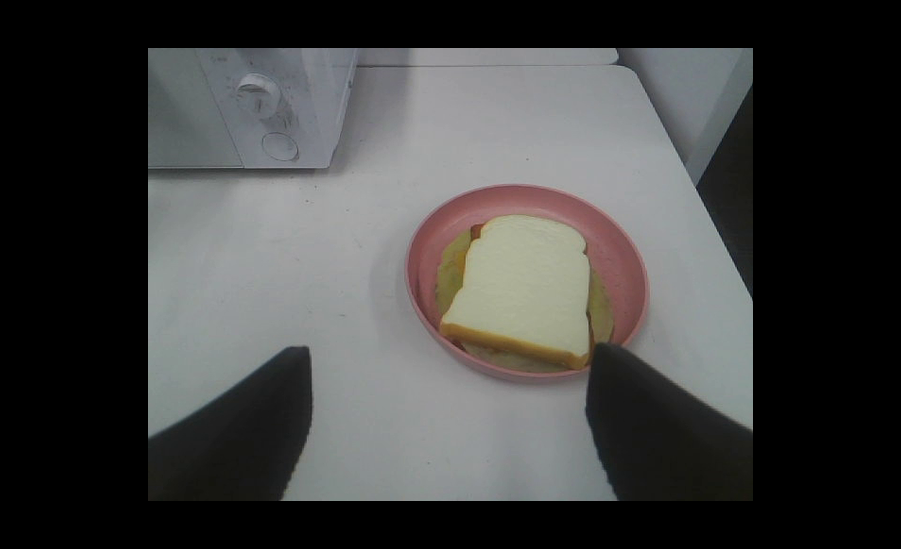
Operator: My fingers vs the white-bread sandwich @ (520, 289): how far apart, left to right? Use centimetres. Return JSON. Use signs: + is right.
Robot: {"right_cm": 6.1}
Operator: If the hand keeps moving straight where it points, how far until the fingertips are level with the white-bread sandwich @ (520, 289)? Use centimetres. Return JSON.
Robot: {"result_cm": 23.8}
